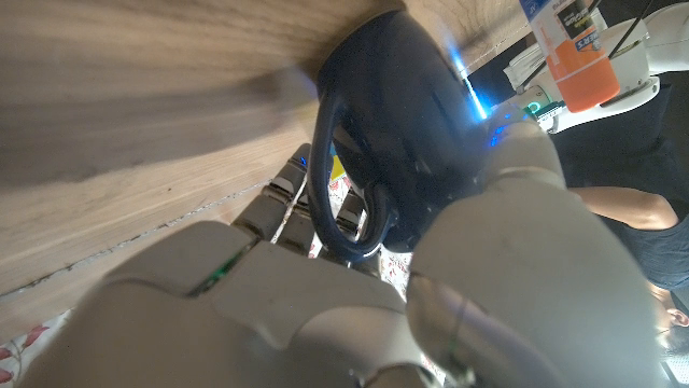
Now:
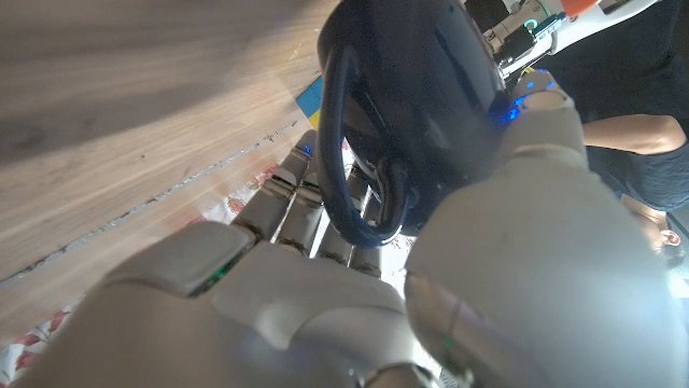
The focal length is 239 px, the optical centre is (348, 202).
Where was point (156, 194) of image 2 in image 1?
[169, 221]
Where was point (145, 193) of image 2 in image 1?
[159, 219]
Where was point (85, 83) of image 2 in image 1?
[145, 134]
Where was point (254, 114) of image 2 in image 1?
[275, 156]
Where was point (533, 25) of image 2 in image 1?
[536, 107]
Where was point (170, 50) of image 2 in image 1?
[221, 110]
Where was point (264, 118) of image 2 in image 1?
[282, 159]
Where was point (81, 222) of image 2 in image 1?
[94, 243]
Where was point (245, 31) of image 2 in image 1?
[286, 96]
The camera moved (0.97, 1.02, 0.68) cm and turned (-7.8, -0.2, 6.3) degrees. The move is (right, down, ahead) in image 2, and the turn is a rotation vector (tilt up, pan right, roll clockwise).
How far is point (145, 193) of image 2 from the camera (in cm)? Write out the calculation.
Match in image 1: (159, 219)
Lens distortion: small
With the camera's turn undone = (159, 219) rotated by (7.8, 0.2, -6.3) degrees = (163, 207)
Disparity in x = 163 − 145 = 18 px
Pixels from centre = 163 − 348 = -185 px
Depth = (focal length × move right − pixels from centre × move ahead) ÷ disparity = (239 × 0.97 − (-185) × 0.68) ÷ 18 = (231.83 − (-125.8)) ÷ 18 = 357.63 ÷ 18 = 19.9 cm
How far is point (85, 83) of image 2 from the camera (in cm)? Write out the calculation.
Match in image 1: (145, 134)
Lens distortion: small, but non-square pixels can throw off triangulation
Estimated depth ≈ 8.3 cm
